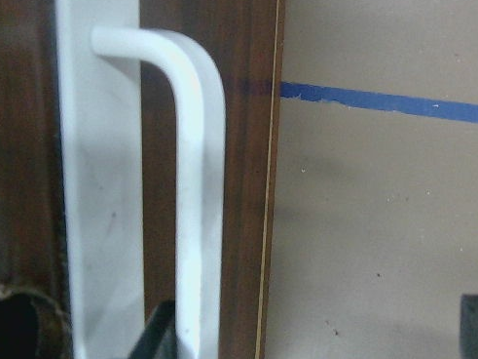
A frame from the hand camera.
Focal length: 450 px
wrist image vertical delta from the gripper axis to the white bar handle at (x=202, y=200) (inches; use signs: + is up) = 1.9
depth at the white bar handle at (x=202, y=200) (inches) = 4.4
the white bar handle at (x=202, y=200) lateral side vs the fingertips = left
